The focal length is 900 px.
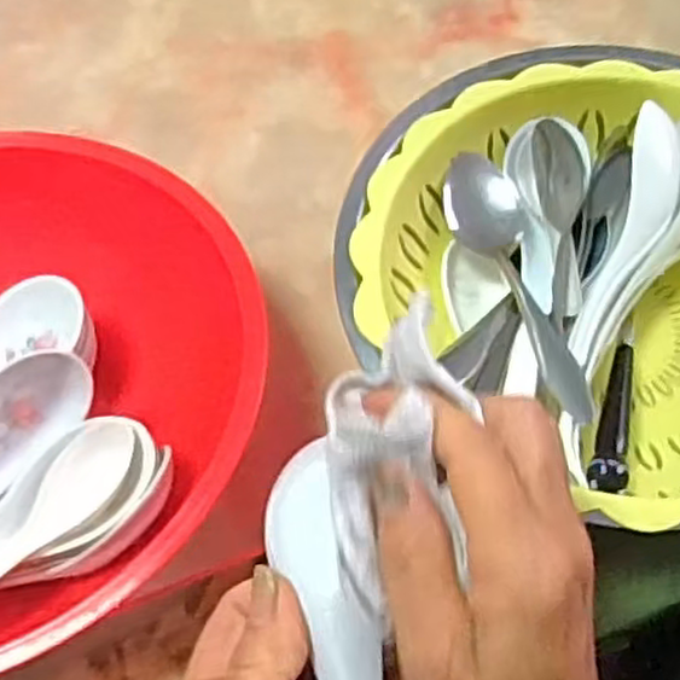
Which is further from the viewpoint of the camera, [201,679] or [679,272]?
[679,272]

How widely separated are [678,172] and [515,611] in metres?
0.272

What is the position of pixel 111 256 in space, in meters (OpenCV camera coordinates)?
(-0.103, -0.038, 0.437)

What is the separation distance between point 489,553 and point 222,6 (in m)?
0.473

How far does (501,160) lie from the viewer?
1.556ft

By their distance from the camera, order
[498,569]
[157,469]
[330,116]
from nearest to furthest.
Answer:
[498,569], [157,469], [330,116]

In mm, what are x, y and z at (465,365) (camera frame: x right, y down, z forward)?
(56, 11, 394)

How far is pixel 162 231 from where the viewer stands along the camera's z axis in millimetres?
427

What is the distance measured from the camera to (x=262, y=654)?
26.3 cm

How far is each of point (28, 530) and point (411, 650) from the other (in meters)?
0.199

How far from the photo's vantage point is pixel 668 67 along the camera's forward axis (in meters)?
0.464

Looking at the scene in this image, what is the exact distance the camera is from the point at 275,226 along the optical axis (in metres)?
0.514

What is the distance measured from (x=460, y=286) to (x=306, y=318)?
0.269ft

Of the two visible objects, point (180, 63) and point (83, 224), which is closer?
point (83, 224)

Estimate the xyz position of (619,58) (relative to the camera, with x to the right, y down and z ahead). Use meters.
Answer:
(0.150, -0.151, 0.470)

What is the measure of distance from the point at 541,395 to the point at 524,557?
15.4 cm

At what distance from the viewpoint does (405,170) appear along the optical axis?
44.0 cm

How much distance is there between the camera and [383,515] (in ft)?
0.869

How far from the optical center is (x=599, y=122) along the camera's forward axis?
1.561 feet

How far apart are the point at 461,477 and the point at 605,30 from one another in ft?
1.370

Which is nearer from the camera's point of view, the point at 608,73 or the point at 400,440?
the point at 400,440

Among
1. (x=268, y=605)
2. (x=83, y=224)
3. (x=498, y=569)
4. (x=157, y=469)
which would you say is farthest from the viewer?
(x=83, y=224)

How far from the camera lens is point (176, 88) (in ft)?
1.885
